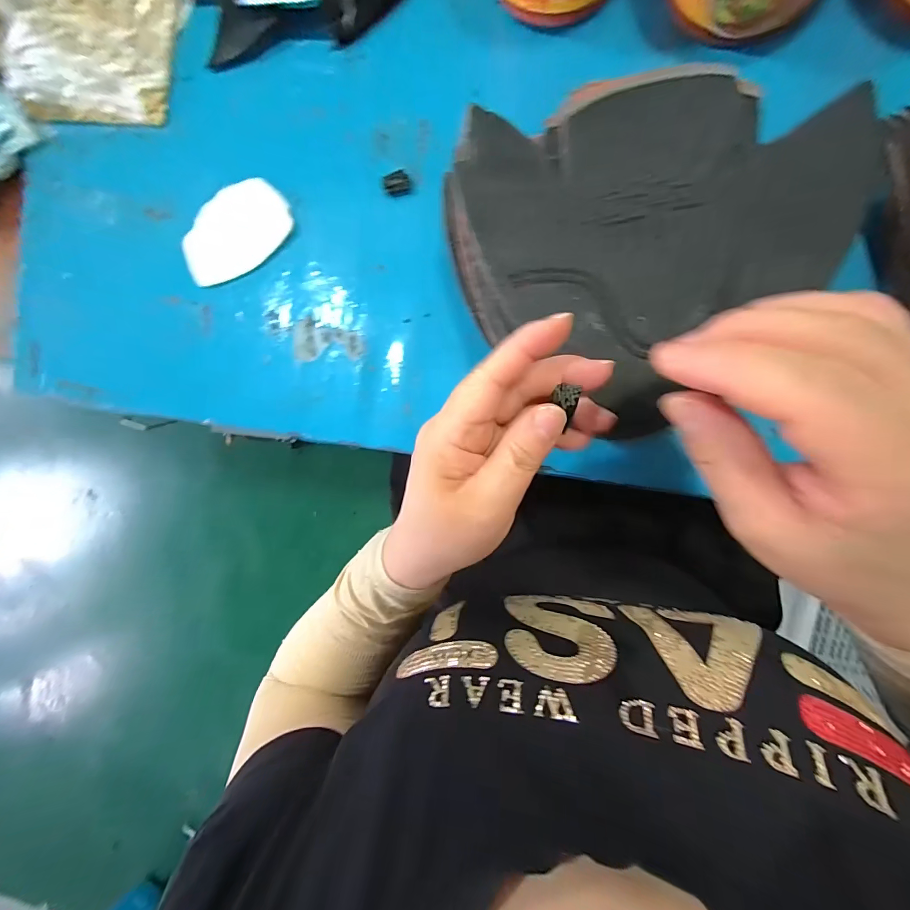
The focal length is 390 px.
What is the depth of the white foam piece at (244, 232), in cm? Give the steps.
Edge pixels: (189, 275), (281, 193)
Physical size ≈ 10.3 cm
Size in pixels = √((281 - 189)² + (275 - 193)²) = 123 px
Distance from the camera = focal length · physical size / size in pixels = 390 · 10.3 / 123 = 32.7 cm
